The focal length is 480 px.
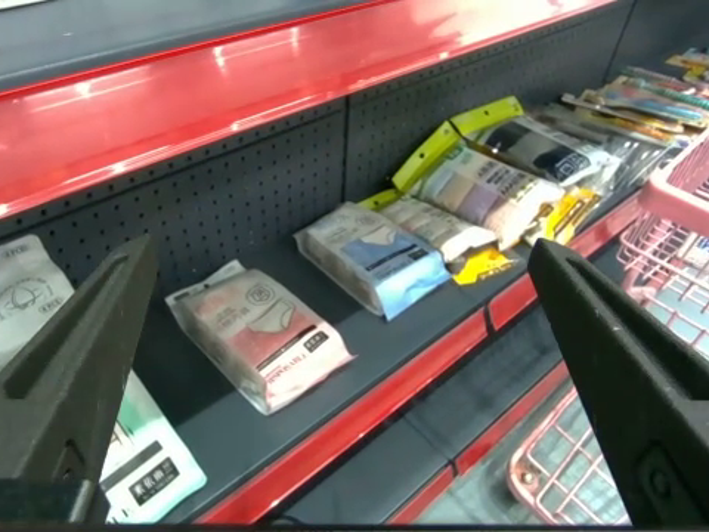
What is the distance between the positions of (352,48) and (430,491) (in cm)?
81.7

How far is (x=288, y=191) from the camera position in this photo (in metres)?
0.691

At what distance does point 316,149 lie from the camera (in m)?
0.685

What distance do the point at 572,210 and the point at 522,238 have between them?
3.24 inches

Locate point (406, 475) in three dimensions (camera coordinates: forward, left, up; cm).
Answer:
(86.5, -9.1, -37.1)

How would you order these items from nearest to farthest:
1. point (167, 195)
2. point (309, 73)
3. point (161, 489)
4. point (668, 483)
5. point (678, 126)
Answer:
point (668, 483), point (309, 73), point (161, 489), point (167, 195), point (678, 126)

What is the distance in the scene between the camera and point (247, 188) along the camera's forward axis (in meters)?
0.640

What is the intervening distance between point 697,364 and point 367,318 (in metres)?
0.520

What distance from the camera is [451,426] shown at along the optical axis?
92.6cm

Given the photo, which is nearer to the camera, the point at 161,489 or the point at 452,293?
the point at 161,489

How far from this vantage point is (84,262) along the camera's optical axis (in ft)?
1.765

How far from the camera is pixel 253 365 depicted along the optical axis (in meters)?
0.496

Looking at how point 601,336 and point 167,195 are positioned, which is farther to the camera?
point 167,195

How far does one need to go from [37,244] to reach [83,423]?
0.509 m

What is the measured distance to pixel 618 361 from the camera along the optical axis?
9.7 centimetres

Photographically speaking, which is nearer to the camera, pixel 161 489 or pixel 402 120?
pixel 161 489

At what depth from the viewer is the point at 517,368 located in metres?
1.017

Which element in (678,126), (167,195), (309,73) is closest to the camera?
(309,73)

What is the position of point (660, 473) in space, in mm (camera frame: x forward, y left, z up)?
(86, -51, -35)

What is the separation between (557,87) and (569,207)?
419mm

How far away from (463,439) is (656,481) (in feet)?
2.881

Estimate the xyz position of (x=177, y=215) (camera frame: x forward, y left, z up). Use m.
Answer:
(0.593, 0.224, 0.065)

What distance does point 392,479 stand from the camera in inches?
34.05
